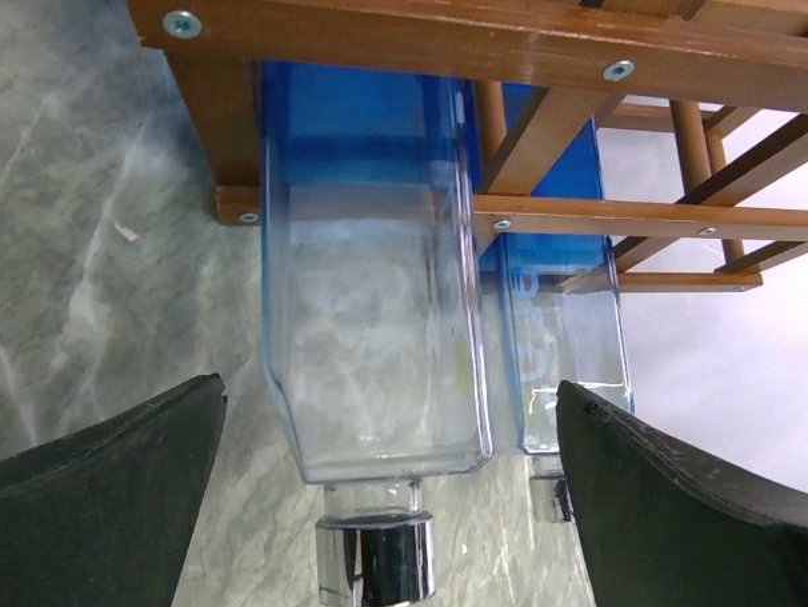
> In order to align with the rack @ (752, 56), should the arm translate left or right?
right
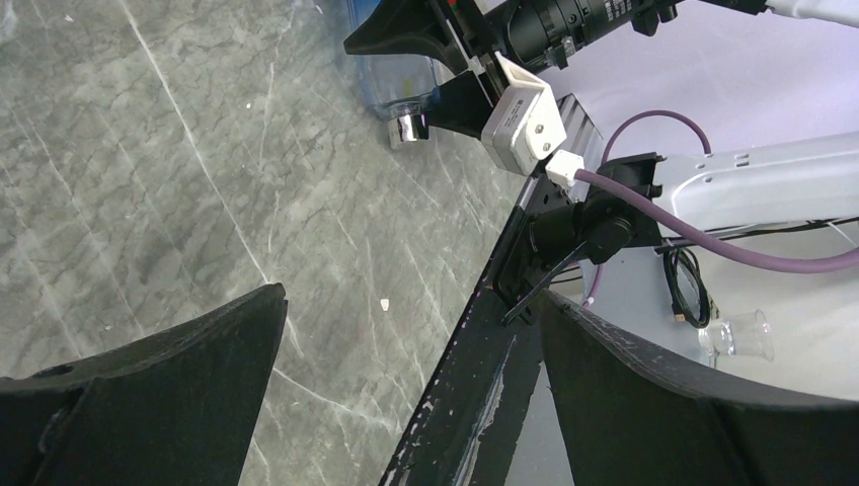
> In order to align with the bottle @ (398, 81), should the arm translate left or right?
left
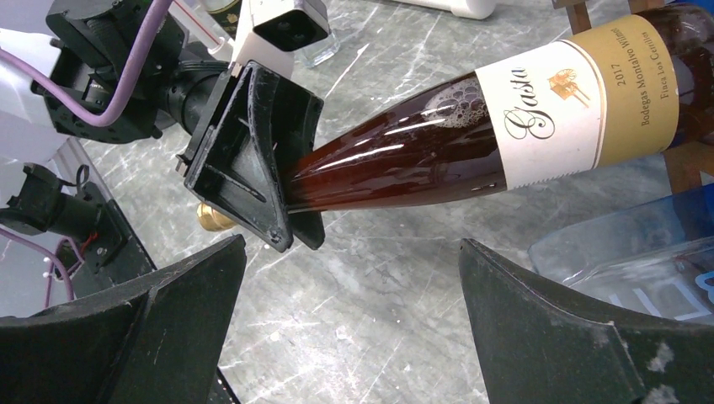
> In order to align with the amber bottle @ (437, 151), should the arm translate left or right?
right
